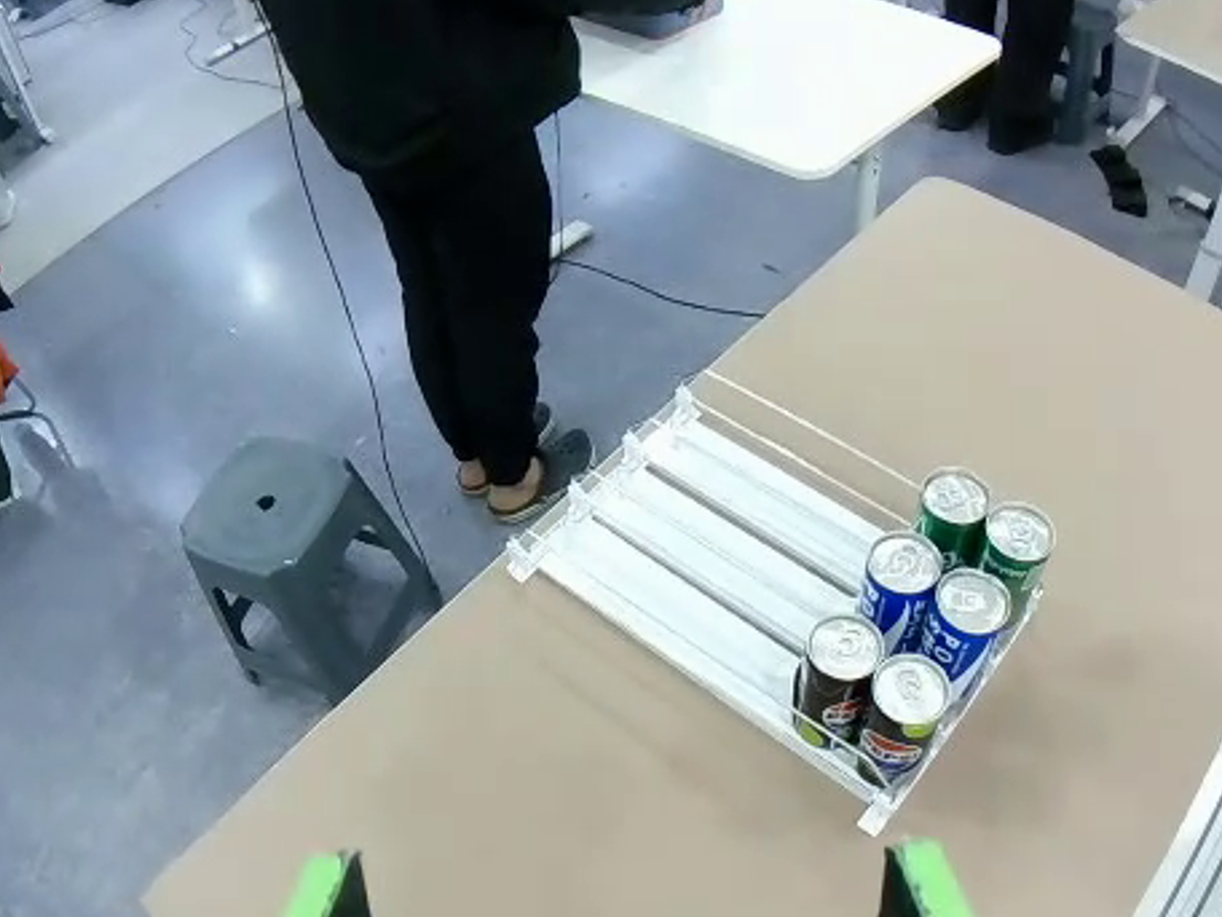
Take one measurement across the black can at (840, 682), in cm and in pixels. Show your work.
Physical size ~ 4.6 cm
Edges: (801, 668), (866, 692)
Apparent size = sqrt((866 - 801)**2 + (692 - 668)**2) = 69 px
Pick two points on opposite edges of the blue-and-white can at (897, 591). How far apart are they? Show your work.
Physical size ~ 4.8 cm
Edges: (864, 583), (932, 600)
Apparent size = sqrt((932 - 864)**2 + (600 - 583)**2) = 70 px
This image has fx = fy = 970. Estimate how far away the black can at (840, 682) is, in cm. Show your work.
Depth = focal length * physical size / apparent size = 970 * 4.6 / 69 = 64.7 cm
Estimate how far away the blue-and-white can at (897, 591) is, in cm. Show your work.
Depth = focal length * physical size / apparent size = 970 * 4.8 / 70 = 66.5 cm
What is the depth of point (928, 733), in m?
0.599
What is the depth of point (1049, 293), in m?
0.981
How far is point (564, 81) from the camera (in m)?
1.180
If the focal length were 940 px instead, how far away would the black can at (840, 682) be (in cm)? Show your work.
Depth = focal length * physical size / apparent size = 940 * 4.6 / 69 = 62.7 cm
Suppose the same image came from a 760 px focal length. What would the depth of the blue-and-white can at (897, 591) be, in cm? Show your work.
Depth = focal length * physical size / apparent size = 760 * 4.8 / 70 = 52.1 cm
